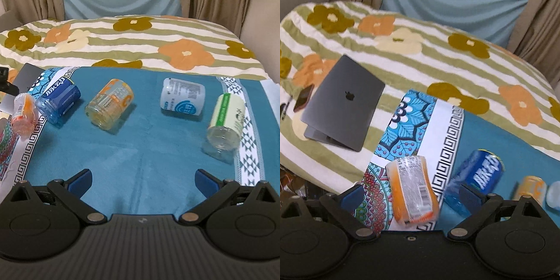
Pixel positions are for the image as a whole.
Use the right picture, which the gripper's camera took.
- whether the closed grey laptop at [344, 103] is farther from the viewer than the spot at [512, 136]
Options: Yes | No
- Yes
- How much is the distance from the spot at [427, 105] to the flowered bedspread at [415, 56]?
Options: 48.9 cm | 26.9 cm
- 48.9 cm
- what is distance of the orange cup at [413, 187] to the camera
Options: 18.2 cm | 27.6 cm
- 18.2 cm
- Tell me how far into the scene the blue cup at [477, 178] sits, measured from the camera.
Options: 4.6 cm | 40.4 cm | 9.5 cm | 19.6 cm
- 19.6 cm
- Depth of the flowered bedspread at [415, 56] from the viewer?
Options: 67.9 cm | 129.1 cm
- 67.9 cm
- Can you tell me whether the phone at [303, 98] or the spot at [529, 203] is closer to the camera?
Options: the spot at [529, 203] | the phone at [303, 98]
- the spot at [529, 203]
